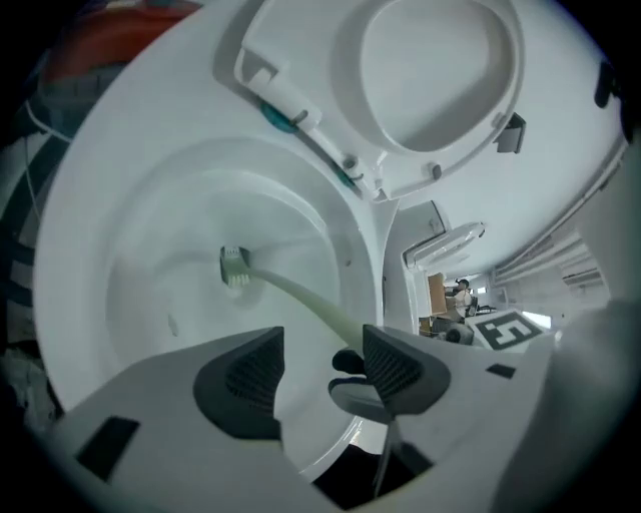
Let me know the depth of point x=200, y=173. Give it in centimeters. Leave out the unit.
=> 12.1
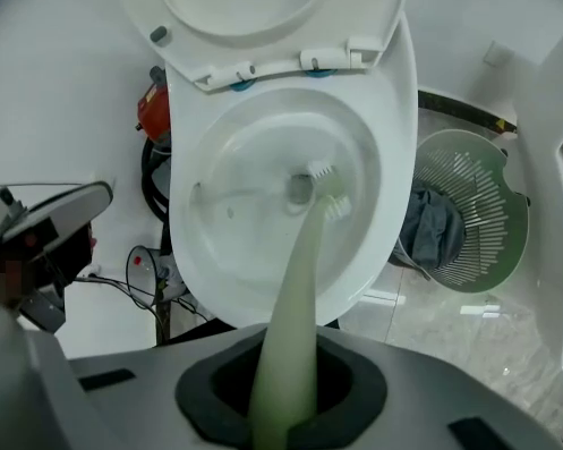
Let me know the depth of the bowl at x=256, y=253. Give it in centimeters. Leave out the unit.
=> 34.0
